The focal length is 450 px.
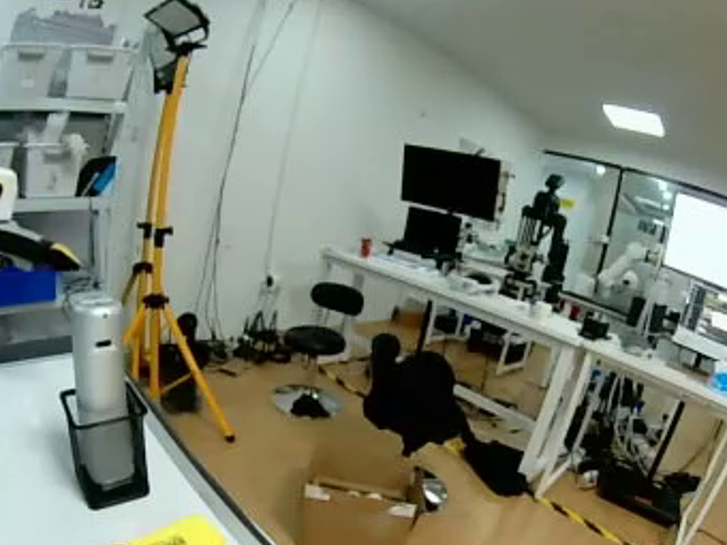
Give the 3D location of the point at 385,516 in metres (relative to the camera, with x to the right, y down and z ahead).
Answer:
(0.061, 0.709, 1.182)

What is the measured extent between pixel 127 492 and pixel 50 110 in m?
1.746

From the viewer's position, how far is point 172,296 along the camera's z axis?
2.581m

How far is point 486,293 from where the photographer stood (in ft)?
6.976

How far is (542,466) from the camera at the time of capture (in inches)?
69.00

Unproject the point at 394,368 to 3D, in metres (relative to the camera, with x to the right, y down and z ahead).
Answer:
(0.109, 0.339, 1.569)

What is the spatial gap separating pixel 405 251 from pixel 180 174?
1392mm

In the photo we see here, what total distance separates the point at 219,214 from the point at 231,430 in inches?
55.16

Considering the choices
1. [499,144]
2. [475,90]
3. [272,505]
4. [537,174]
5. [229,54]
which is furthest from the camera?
[537,174]

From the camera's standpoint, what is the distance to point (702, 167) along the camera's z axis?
13.768 feet

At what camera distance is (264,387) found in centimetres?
237.5

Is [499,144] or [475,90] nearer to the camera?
[475,90]

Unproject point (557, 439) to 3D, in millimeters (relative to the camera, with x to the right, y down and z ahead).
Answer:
(854, 708, 1750)

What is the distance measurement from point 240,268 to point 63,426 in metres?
2.493

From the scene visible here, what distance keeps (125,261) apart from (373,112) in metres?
2.145

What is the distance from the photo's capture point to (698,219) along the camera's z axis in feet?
5.179

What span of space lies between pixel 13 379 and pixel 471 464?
1.898 m

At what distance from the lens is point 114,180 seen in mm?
1809

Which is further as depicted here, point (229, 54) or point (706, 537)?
point (229, 54)

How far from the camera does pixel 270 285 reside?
10.108 feet

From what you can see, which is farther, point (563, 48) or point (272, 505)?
point (563, 48)

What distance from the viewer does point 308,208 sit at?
3211mm

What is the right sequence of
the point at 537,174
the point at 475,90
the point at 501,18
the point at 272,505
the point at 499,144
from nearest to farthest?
the point at 272,505, the point at 501,18, the point at 475,90, the point at 499,144, the point at 537,174
